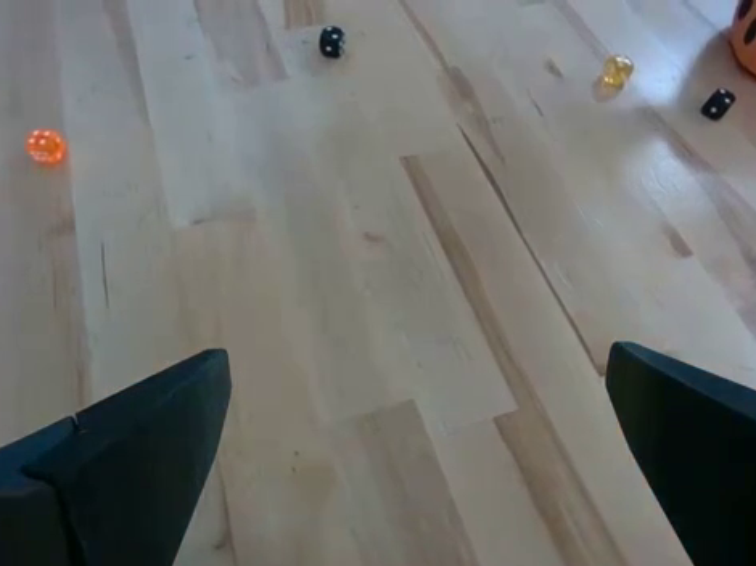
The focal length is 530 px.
planar TCP move to the small black die near (718,103) (mm) ... right by 202 and up by 49
the small black die near (718,103) depth along approach from fingertips (mm) ... 253
